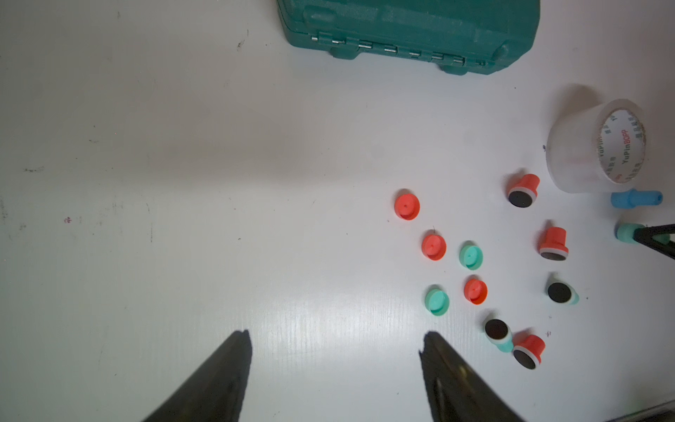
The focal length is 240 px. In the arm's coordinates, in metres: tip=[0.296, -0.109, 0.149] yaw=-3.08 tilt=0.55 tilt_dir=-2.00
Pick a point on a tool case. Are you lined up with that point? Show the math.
Tool case: at (408, 32)
Where the gripper would land: (297, 267)
Error right in the image ≈ 0.088 m
Error up in the image ≈ 0.194 m
Image right, in the arm's axes = (cos(yaw), sin(yaw)) = (cos(-3.08), sin(-3.08)) = (-0.998, -0.062)
Image up, in the arm's axes = (-sin(yaw), cos(yaw)) = (0.062, -0.998)
Move = error right × image right + error up × image up = 0.088 × (-0.998, -0.062) + 0.194 × (0.062, -0.998) = (-0.076, -0.199) m
New position = tip + move = (0.296, -0.109) + (-0.076, -0.199) = (0.220, -0.308) m
Distance to move = √((-0.076)² + (-0.199)²) = 0.213 m
Lined up (within 0.02 m)? 0.213 ≥ 0.02, so no
